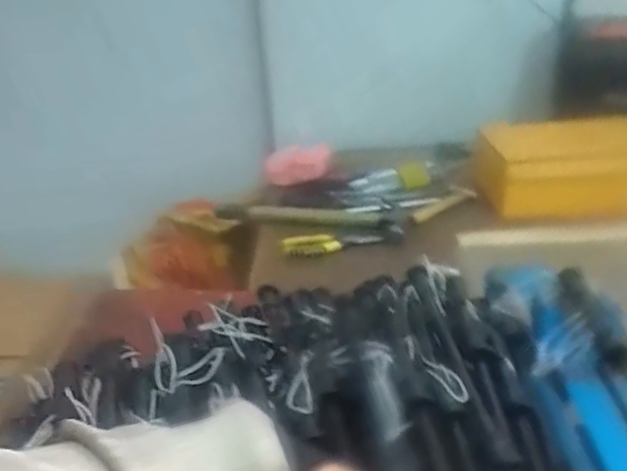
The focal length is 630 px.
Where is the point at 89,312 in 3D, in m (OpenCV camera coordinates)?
(-0.436, 0.150, 1.228)

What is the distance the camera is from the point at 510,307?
0.60 m

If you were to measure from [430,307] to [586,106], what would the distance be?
0.70m

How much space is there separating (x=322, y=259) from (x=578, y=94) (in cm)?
51.5

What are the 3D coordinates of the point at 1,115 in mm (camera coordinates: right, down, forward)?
(-183, -70, 374)

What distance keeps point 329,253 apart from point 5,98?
724mm

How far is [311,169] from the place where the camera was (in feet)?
3.83

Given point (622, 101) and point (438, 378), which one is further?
point (622, 101)

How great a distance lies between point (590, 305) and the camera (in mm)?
503

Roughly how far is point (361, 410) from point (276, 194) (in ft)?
2.23

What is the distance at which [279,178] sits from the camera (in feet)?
3.73

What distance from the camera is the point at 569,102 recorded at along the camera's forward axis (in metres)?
1.07

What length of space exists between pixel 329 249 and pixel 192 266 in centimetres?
29.6

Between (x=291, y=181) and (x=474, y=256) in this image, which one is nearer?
(x=474, y=256)

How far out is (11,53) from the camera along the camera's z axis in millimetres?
278

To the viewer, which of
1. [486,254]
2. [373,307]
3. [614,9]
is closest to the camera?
[373,307]

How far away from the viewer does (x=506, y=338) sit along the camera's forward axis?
0.58 meters

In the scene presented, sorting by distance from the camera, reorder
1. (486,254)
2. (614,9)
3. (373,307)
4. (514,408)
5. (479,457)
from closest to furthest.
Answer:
(479,457) → (514,408) → (373,307) → (486,254) → (614,9)

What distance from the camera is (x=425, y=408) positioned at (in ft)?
1.56

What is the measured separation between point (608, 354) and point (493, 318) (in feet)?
0.52

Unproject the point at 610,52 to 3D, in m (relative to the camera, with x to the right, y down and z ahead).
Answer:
(0.481, -0.297, 1.016)

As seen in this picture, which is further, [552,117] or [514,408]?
[552,117]

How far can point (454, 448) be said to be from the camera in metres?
0.46
